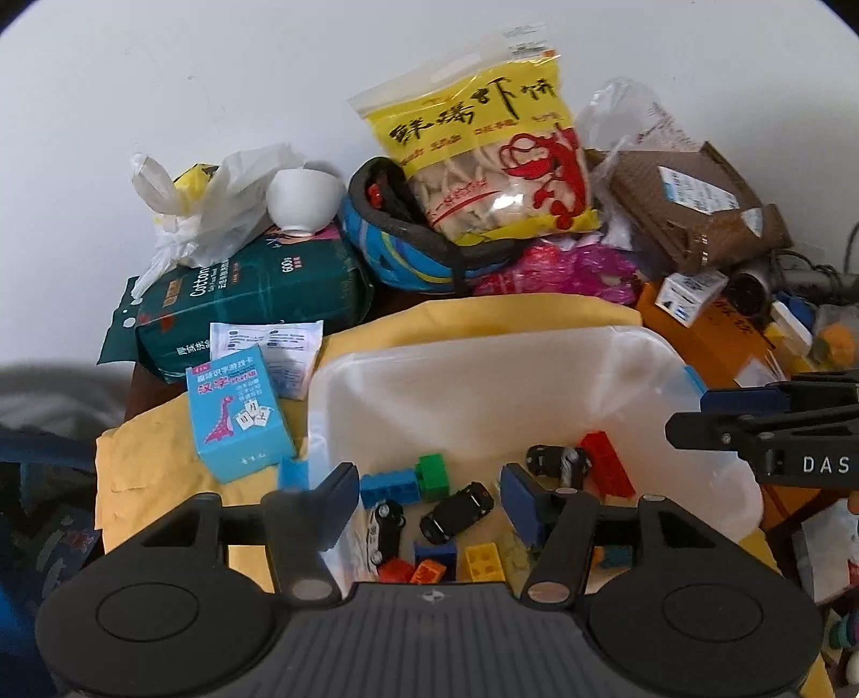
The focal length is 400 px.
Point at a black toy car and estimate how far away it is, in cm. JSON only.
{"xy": [472, 502], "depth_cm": 30.4}
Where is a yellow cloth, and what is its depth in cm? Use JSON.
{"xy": [150, 469], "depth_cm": 28.7}
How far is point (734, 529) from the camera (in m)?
0.173
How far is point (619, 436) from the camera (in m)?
0.331
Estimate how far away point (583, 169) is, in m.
0.397
